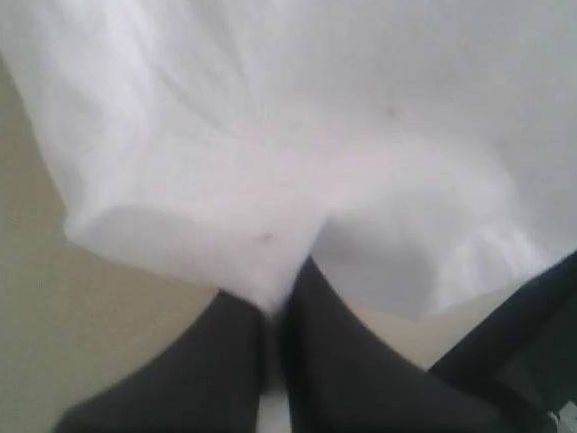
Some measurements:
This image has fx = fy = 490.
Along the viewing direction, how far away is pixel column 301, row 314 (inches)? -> ~3.8 inches.
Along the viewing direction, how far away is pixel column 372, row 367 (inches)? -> ~3.0 inches.
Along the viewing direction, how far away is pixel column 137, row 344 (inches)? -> ~7.4 inches.
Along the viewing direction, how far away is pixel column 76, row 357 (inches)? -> ~6.9 inches.
